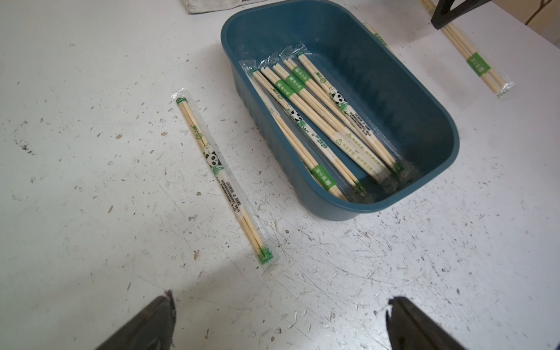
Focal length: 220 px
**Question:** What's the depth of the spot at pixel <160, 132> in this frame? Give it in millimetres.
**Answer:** 249 mm

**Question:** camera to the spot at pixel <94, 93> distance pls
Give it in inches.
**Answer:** 10.4 in

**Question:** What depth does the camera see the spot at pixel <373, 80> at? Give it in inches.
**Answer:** 10.6 in

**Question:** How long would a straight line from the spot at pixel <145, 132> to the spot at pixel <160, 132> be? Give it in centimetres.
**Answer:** 1.5 cm

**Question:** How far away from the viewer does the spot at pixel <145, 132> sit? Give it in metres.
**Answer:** 0.247 m

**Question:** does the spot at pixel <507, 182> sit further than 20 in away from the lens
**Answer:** No

